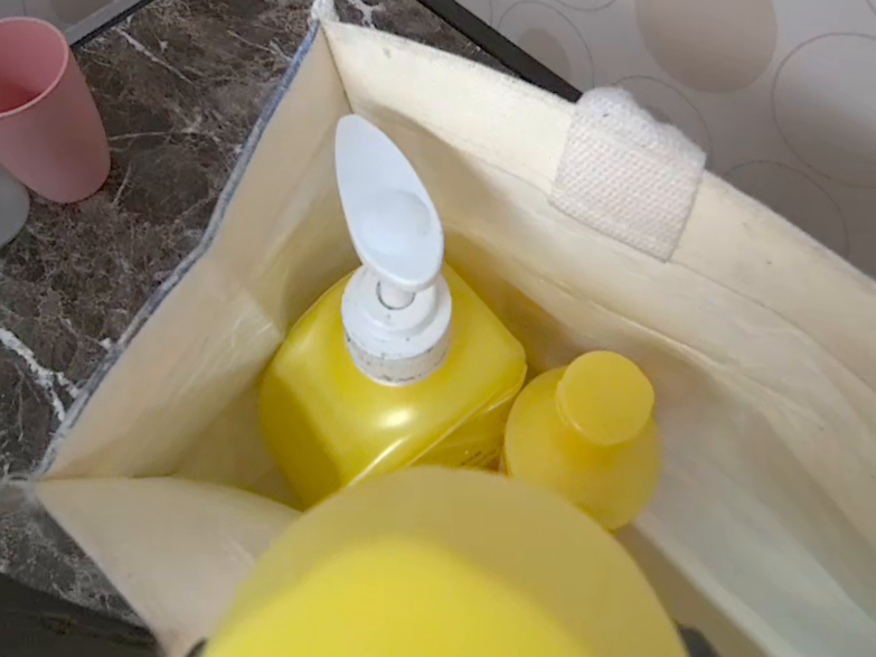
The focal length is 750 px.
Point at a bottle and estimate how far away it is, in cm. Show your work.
Position in the image: (394, 374)
Opposite edges: (311, 305), (525, 368)
Span in the image = √((525 − 311)² + (368 − 305)²) = 223 px
Real span ≈ 7.6 cm
Distance = focal length × real span / span in the image = 750 × 7.6 / 223 = 25.6 cm
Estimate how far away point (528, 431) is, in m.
0.250
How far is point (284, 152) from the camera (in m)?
0.213
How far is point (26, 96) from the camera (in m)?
0.517
